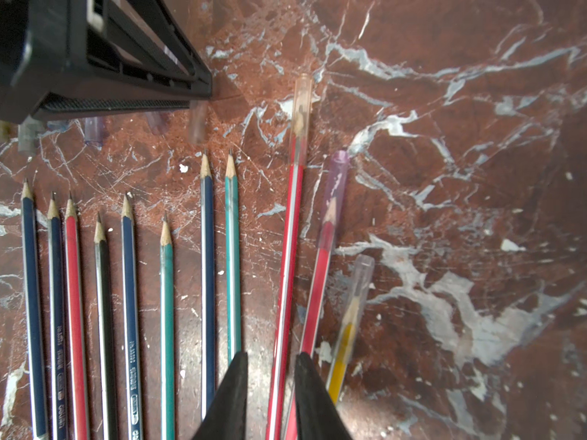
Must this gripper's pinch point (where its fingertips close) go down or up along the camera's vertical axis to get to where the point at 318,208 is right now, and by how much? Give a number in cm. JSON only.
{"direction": "up", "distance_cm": 5.7}

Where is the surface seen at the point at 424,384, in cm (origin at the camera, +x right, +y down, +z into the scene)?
(5.9, 7.0, 11.9)

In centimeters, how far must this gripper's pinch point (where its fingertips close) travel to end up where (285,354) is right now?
3.7

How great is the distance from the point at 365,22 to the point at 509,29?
65mm

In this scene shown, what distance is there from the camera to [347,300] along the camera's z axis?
4.86 inches

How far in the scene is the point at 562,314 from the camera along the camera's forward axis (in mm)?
114

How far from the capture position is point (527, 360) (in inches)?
4.48

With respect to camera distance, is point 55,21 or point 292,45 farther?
point 292,45

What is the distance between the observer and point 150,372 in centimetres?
14.0

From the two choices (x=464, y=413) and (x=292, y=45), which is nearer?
(x=464, y=413)

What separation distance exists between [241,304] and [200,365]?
0.135ft

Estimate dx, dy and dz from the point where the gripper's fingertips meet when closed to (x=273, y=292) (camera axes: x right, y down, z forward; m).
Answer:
(-0.002, -0.015, 0.039)

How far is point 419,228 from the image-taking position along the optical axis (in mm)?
125

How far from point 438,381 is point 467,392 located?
11 millimetres

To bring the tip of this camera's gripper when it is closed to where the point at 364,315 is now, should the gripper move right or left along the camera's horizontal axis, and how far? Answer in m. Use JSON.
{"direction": "right", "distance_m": 0.043}

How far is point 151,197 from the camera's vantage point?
0.152m

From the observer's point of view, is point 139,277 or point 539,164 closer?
point 539,164

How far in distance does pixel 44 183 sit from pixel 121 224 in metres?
0.079

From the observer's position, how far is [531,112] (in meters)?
0.123

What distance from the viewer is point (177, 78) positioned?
4.69 inches

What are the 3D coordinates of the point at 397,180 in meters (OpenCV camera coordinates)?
(0.051, -0.018, 0.129)

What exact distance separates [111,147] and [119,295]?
9.4cm

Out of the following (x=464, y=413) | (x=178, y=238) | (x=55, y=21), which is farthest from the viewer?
(x=178, y=238)

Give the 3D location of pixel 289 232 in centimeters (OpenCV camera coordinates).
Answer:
(-0.3, 0.6, 13.2)

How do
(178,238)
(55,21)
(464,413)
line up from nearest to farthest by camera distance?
(55,21) → (464,413) → (178,238)

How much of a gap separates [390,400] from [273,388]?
0.185 feet

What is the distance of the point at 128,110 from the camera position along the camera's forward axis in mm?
119
